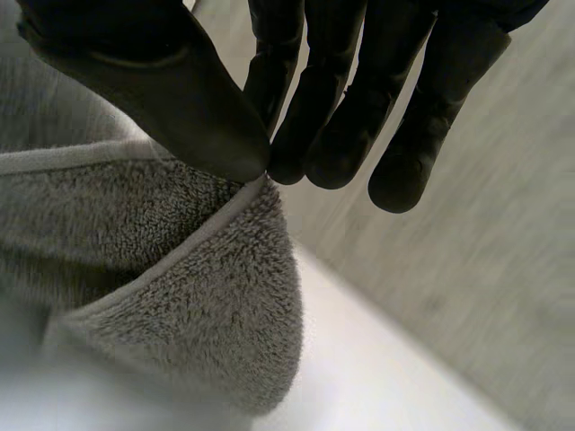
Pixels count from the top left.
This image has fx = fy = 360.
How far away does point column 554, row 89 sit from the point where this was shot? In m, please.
0.489 m.
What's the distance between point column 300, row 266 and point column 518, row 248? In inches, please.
Somewhere around 12.9 in.
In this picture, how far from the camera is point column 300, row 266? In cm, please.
About 59.5 cm from the camera.
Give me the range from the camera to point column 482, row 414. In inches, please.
Its depth is about 19.0 in.
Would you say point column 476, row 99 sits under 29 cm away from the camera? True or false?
false
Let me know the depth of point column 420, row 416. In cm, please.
Maybe 40.2 cm.
